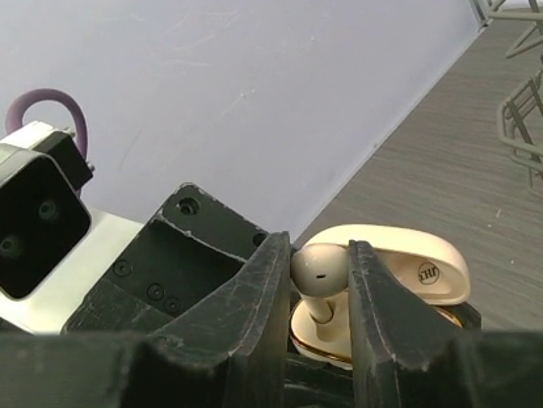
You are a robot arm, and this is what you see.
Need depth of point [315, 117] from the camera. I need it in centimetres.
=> 74.4
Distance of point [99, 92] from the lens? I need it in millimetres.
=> 603
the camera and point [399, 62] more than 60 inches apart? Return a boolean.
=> false
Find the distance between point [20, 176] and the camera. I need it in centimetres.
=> 18.4
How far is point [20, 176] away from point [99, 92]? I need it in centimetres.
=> 44.9
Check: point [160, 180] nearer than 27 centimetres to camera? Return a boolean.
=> false
